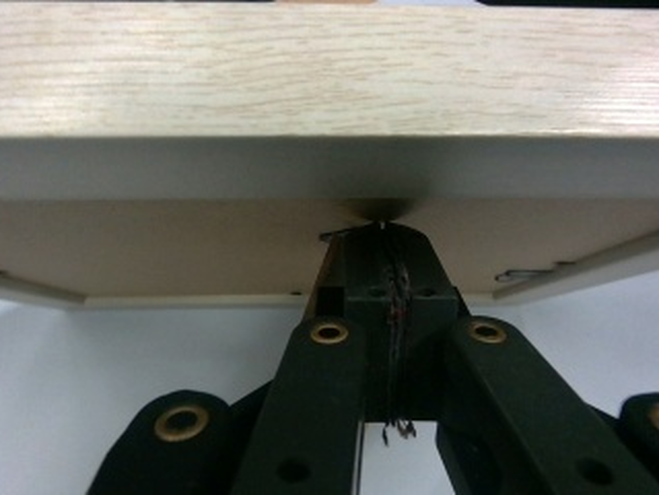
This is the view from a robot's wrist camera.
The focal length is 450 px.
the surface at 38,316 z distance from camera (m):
0.243
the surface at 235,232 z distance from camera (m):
0.140
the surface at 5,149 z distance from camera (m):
0.061
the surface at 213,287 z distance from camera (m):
0.227
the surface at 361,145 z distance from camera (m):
0.062
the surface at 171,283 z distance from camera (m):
0.215
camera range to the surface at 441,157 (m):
0.065
